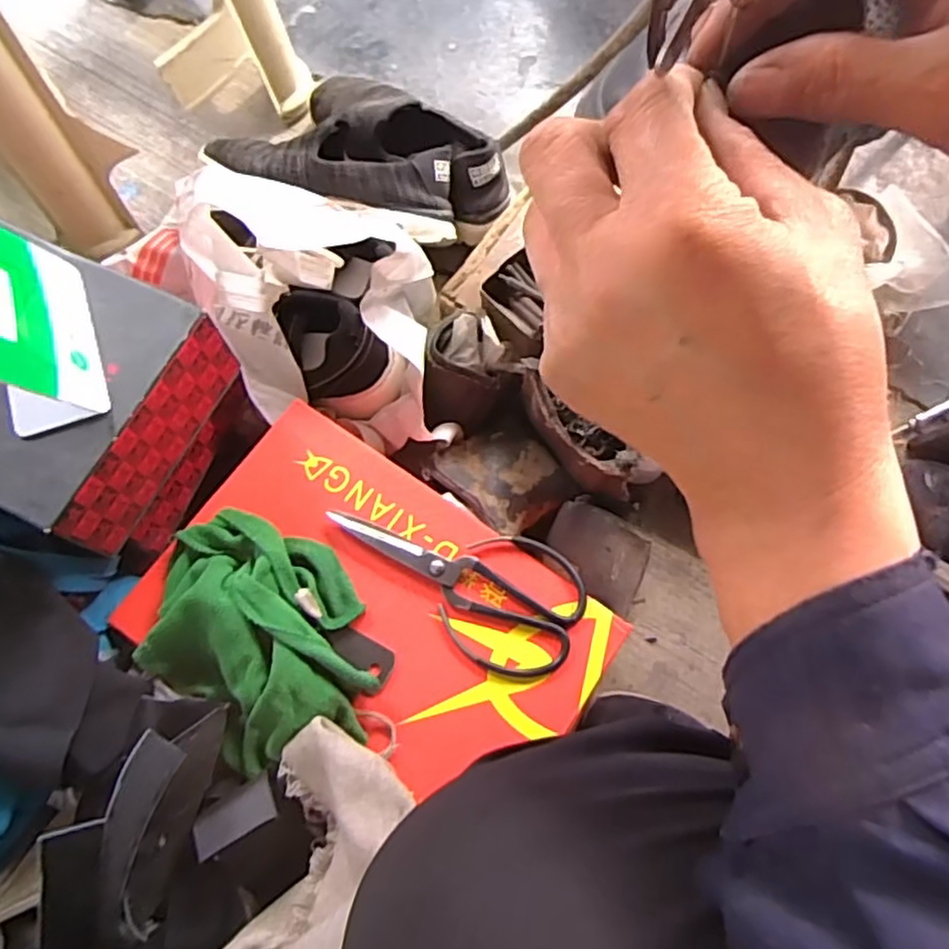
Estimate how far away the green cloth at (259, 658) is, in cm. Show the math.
Edge pixels: (250, 513), (250, 777)
True size ~ 18.4 cm
Size in pixels = 777 - 513 = 264 px
Focal length ~ 680 px
Distance from the camera = focal length * true size / size in pixels = 680 * 18.4 / 264 = 47.4 cm
